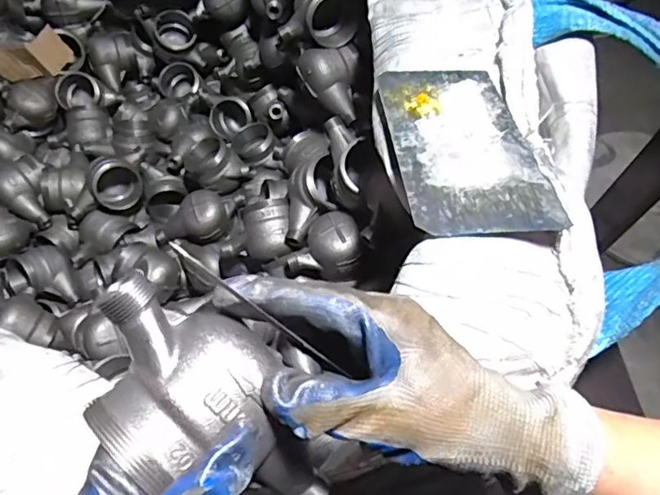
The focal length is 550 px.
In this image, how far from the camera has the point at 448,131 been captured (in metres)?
0.485

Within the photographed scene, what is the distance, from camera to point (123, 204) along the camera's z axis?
3.014ft

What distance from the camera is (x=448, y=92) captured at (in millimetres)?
528

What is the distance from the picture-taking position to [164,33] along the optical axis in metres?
1.050

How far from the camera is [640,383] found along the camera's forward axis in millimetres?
1127

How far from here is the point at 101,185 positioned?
2.971 ft

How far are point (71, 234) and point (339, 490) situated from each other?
76.7cm

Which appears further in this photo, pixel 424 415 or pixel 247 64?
pixel 247 64

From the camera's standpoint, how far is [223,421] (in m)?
0.241

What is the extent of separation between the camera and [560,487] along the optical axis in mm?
246

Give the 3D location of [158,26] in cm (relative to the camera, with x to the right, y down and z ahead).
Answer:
(-32.3, -41.5, 102.6)

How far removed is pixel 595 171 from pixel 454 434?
4.242 ft

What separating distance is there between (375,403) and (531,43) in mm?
448

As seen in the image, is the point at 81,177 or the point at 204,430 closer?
the point at 204,430

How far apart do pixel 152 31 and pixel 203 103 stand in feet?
0.523

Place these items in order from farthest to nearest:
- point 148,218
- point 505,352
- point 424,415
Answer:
point 148,218, point 505,352, point 424,415

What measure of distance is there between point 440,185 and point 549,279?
11.3 cm

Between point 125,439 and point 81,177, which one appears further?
point 81,177

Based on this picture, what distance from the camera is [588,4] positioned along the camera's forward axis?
0.526 m

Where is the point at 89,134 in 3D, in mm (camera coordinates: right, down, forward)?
(-444, -209, 1007)

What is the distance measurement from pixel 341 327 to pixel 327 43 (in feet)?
2.003

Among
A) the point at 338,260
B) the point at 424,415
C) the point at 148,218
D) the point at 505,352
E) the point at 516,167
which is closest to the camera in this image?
the point at 424,415

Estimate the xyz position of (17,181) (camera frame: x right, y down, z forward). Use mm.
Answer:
(-519, -109, 906)
